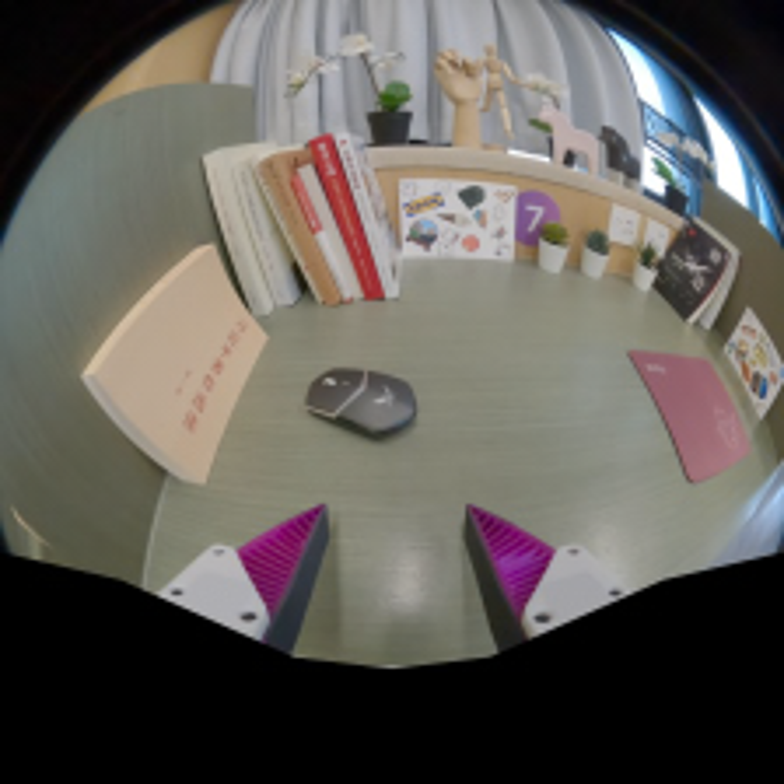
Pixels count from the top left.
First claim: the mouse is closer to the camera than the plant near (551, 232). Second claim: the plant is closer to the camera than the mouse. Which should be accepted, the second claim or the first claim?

The first claim.

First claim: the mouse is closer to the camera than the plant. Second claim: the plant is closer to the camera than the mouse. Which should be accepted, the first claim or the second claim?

The first claim.

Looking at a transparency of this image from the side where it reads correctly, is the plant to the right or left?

Right.

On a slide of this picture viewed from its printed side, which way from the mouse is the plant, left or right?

Right.

